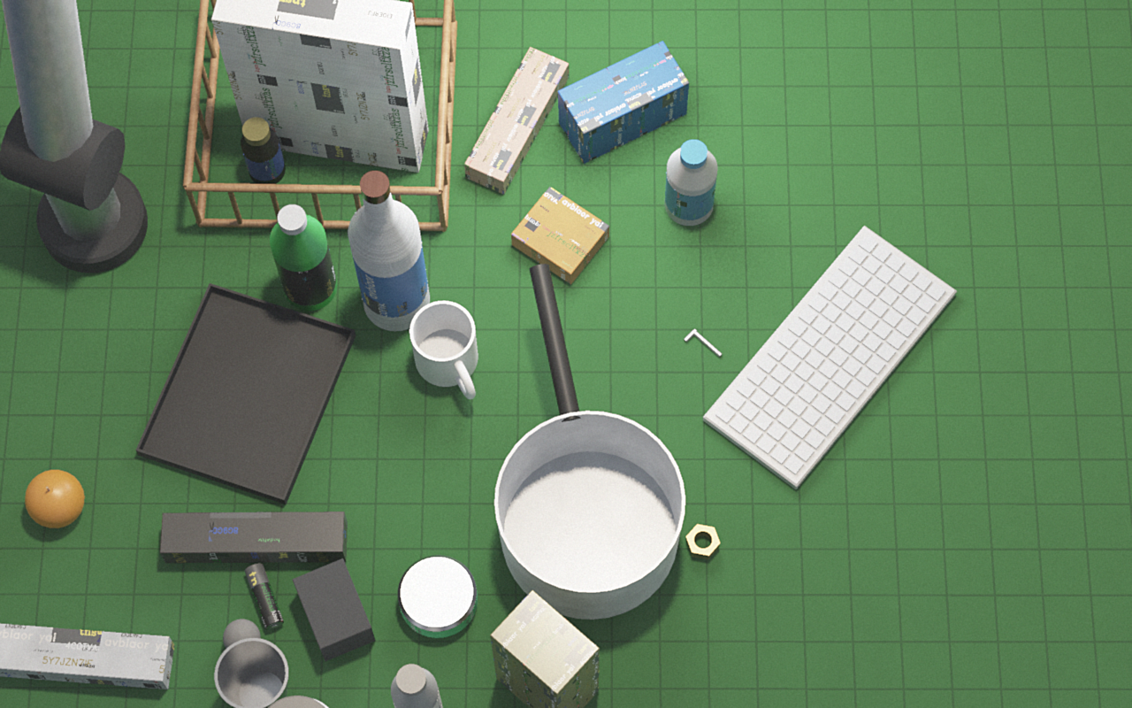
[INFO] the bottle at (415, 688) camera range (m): 2.37
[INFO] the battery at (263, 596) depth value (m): 2.54
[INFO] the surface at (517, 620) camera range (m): 2.37
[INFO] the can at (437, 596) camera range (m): 2.52
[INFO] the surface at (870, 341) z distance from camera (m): 2.65
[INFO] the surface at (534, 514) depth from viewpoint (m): 2.59
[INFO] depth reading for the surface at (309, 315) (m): 2.67
